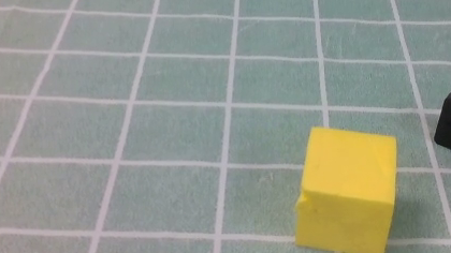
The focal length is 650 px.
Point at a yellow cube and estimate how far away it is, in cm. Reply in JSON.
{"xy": [346, 204], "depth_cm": 24.0}
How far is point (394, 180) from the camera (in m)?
0.244
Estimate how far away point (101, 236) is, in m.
0.263
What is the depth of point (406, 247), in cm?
26.4
